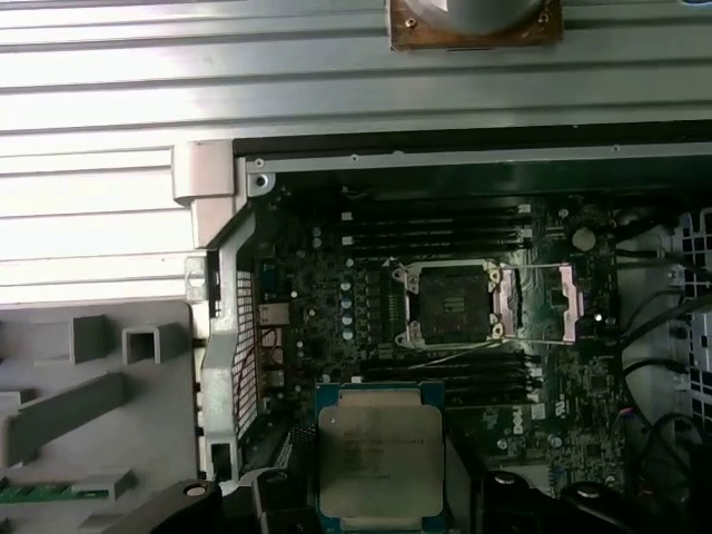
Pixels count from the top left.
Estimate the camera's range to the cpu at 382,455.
Roughly 0.149 metres from the viewpoint.
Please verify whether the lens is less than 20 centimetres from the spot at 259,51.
No
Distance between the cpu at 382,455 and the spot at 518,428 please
About 0.270 metres apart.
